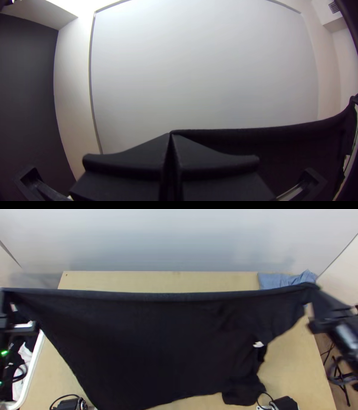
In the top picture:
Operator: Please estimate how far pixel (x=243, y=30) lies from pixel (x=63, y=58).
1) 1446 millimetres
2) 2366 millimetres
Robot: 1
Operator: How far does pixel (x=145, y=10) lie from the point of view of this shot?
1) 947 millimetres
2) 673 millimetres
Robot: 2
Operator: Any idea how far pixel (x=258, y=54) is from pixel (x=145, y=10)?
1) 764 millimetres
2) 1107 millimetres
3) 1605 millimetres
4) 2326 millimetres
Robot: 1
